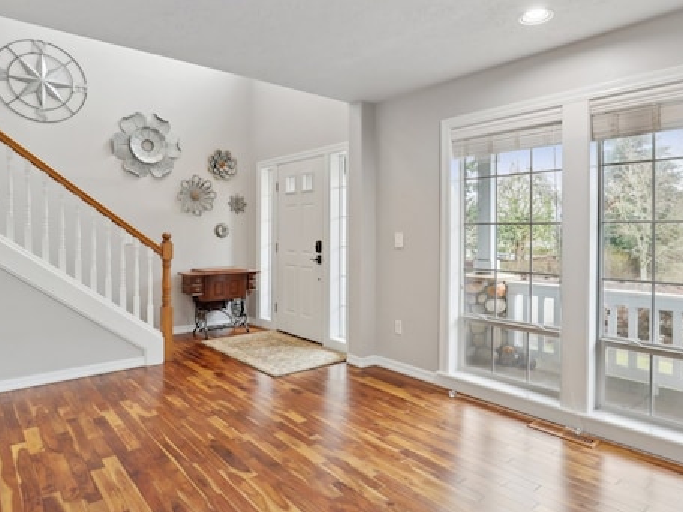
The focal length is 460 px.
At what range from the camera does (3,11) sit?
7.68ft

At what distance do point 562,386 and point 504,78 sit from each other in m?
2.09

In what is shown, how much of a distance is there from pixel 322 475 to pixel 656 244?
222cm

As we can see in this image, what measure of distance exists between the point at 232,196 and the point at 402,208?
2764 mm

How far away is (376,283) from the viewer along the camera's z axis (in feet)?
13.9

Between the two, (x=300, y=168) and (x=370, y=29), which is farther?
(x=300, y=168)

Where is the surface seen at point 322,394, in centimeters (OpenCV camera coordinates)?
(-14, 103, 347)

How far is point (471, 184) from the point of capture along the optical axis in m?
3.51

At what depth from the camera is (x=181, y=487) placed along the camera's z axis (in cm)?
220

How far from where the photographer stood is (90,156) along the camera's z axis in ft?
16.1

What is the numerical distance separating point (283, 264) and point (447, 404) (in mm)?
2838

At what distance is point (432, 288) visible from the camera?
3723mm

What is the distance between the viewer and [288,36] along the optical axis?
266 cm

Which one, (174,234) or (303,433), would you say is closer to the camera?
(303,433)

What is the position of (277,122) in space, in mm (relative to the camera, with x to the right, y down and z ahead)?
(-780, -1648, 5523)

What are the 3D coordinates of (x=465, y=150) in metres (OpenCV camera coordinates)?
(0.94, -0.81, 3.45)

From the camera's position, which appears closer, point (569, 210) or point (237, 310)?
point (569, 210)

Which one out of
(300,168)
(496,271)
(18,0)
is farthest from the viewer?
(300,168)

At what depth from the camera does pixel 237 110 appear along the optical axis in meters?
5.86

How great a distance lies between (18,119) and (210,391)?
344cm

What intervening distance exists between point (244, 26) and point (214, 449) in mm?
2368

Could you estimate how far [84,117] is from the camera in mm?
4851

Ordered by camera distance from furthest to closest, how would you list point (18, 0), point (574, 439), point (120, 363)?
point (120, 363), point (574, 439), point (18, 0)
